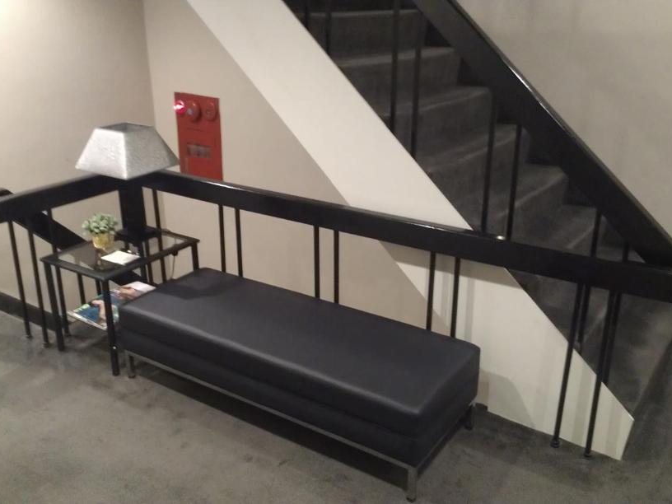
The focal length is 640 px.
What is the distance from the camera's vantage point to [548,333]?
2.17m

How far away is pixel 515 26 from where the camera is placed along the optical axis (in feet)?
9.83

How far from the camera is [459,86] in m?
3.14

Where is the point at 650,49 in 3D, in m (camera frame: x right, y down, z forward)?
(1.32, -0.85, 2.72)

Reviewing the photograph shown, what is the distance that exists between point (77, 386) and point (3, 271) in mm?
1282

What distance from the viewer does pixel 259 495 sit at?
6.47 feet

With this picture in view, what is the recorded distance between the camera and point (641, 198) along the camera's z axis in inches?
115

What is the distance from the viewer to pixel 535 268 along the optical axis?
2030 millimetres

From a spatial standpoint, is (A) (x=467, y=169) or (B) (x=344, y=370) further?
(A) (x=467, y=169)

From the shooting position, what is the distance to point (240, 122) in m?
3.22

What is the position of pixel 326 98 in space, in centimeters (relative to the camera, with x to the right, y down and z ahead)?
(-4, -57, 238)

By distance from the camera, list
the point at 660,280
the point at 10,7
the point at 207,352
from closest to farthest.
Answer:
the point at 660,280
the point at 207,352
the point at 10,7

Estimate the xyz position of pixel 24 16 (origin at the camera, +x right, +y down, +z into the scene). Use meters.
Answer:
(-1.50, -1.13, 3.06)

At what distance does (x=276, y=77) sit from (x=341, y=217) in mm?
600

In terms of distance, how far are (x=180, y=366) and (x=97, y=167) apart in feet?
2.57

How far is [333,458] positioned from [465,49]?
1.36 metres

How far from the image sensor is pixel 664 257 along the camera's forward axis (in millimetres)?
1844

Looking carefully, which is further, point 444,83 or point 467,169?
point 444,83

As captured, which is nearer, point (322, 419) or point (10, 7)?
point (322, 419)

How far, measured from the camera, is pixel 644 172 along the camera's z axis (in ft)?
9.45

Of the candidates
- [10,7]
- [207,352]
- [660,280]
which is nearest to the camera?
[660,280]

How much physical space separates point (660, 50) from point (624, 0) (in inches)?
10.1

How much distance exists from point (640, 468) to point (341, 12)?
7.12 ft
